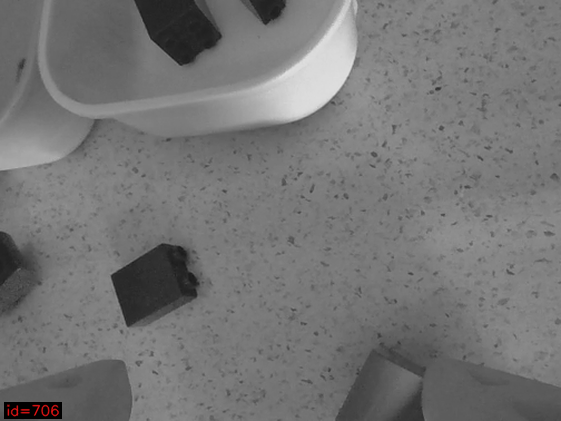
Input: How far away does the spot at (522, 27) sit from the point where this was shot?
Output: Approx. 8.1 inches.
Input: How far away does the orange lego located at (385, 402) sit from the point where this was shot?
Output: Approx. 6.5 inches.
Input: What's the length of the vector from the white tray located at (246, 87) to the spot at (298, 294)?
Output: Approx. 4.0 inches.
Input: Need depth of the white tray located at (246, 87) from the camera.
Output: Approx. 6.8 inches.
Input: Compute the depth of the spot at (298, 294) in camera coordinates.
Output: Approx. 8.5 inches.
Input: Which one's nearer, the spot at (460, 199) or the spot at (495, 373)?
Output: The spot at (495, 373).
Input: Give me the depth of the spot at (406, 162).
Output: Approx. 8.3 inches.
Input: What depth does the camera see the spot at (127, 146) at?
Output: Approx. 10.7 inches.
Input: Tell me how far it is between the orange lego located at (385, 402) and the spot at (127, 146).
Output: Approx. 8.2 inches.
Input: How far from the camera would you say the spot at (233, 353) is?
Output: Approx. 8.7 inches.
